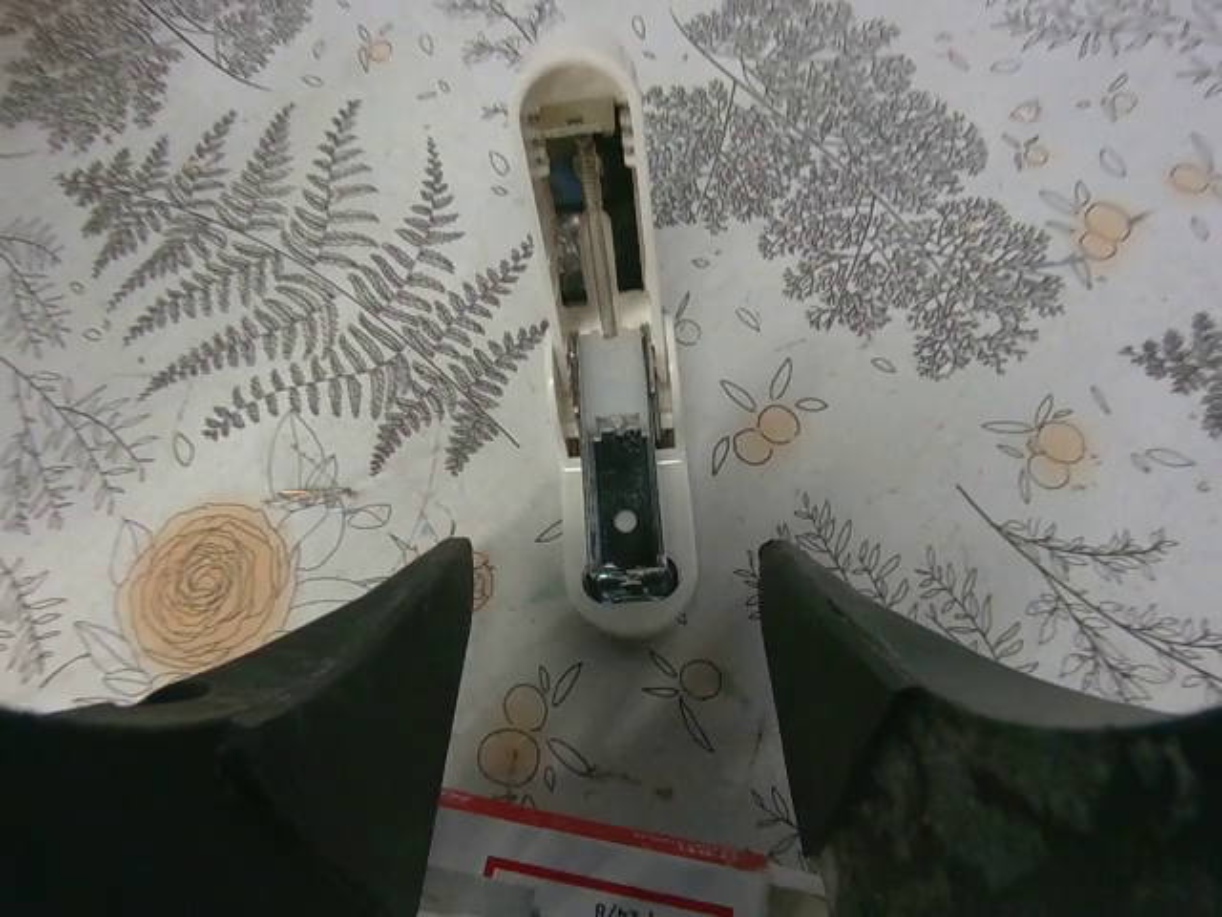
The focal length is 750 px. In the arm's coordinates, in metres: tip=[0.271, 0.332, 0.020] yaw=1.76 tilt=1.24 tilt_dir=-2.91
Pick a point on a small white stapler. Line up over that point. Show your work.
Small white stapler: pixel (608, 363)
Spot straight below the gripper: (614, 560)
Error right in the picture ~ -0.001 m
Error up in the picture ~ 0.040 m
Picture right, in the arm's axes = (cos(yaw), sin(yaw)) = (cos(1.76), sin(1.76)) = (-0.188, 0.982)
Picture up, in the arm's axes = (-sin(yaw), cos(yaw)) = (-0.982, -0.188)
Move = error right * picture right + error up * picture up = -0.001 * (-0.188, 0.982) + 0.040 * (-0.982, -0.188) = (-0.039, -0.009) m
Goal = tip + move = (0.271, 0.332) + (-0.039, -0.009) = (0.232, 0.323) m
Distance to move = sqrt((-0.039)**2 + (-0.009)**2) = 0.040 m
Lined up to begin with (within 0.02 m)? 0.040 >= 0.02, so no
